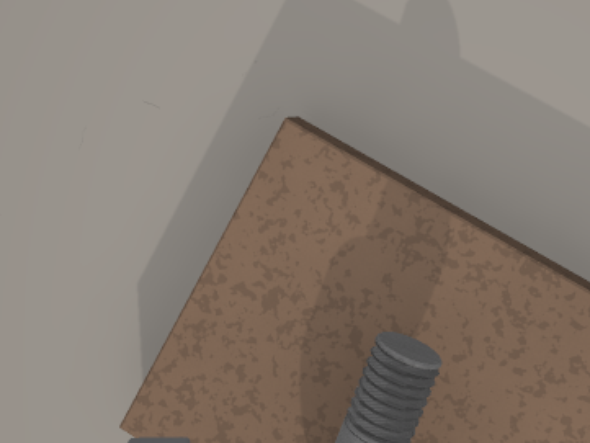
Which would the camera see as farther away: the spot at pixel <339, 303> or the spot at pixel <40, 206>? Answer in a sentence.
Of the two, the spot at pixel <339, 303> and the spot at pixel <40, 206>, the farther is the spot at pixel <40, 206>.
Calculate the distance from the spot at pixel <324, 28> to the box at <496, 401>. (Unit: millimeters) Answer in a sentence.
The actual distance between the spot at pixel <324, 28> and the box at <496, 401> is close to 125mm.
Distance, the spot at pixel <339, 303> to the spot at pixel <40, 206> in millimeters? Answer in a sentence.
From the spot at pixel <339, 303> to the spot at pixel <40, 206> it is 114mm.
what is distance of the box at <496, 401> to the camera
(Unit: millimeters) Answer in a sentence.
From the lens, the box at <496, 401> is about 224mm away.
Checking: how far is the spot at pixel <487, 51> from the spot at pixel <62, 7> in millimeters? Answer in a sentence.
The vector from the spot at pixel <487, 51> to the spot at pixel <62, 7> has a length of 143mm.
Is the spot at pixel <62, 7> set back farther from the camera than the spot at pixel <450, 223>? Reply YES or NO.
YES
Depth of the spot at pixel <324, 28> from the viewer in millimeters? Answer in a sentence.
The spot at pixel <324, 28> sits 238mm from the camera.
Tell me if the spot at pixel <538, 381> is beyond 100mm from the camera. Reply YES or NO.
YES
